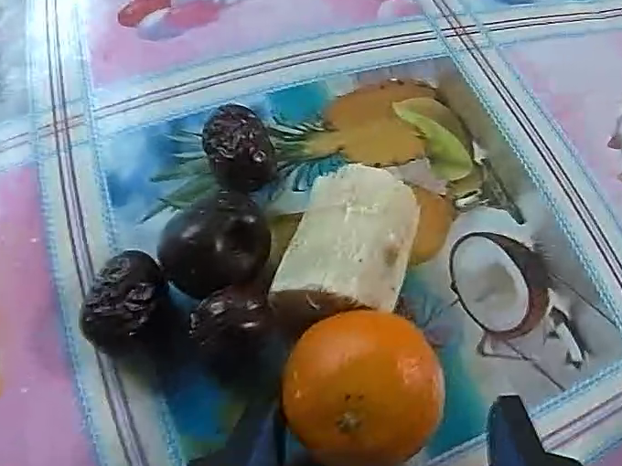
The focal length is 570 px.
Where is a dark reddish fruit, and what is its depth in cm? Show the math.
Pixel: (234, 137)
Opposite edges: (208, 159), (268, 136)
Apparent span = √((268 − 208)² + (159 − 136)²) = 64 px
Actual span ≈ 1.8 cm
Distance from the camera = focal length × actual span ÷ apparent span = 570 × 1.8 ÷ 64 = 16.0 cm
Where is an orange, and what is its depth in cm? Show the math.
Pixel: (360, 380)
Opposite edges: (282, 391), (444, 391)
Apparent span = 444 − 282 = 162 px
Actual span ≈ 3.4 cm
Distance from the camera = focal length × actual span ÷ apparent span = 570 × 3.4 ÷ 162 = 12.0 cm
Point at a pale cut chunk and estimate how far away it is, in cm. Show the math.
Pixel: (346, 257)
Opposite edges: (295, 232), (405, 272)
Apparent span = √((405 − 295)² + (272 − 232)²) = 117 px
Actual span ≈ 2.8 cm
Distance from the camera = focal length × actual span ÷ apparent span = 570 × 2.8 ÷ 117 = 13.6 cm
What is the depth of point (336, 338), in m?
0.114
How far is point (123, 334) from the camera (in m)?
0.123
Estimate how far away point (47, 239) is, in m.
0.141
